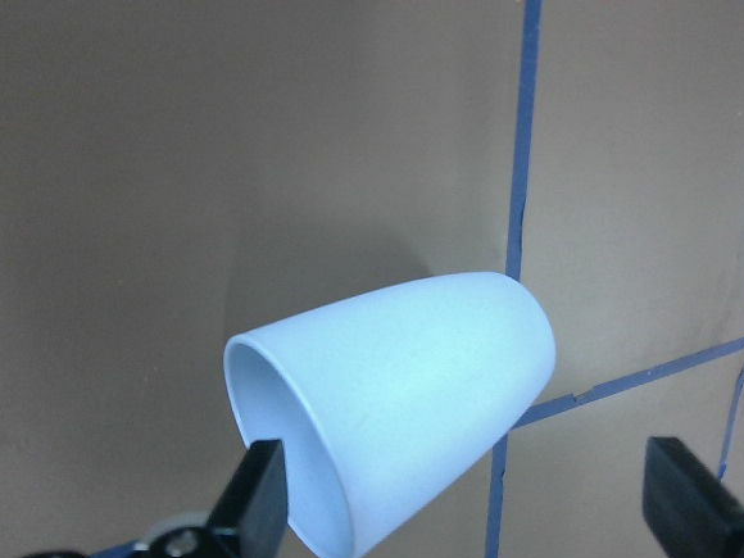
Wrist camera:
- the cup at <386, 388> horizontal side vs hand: Left
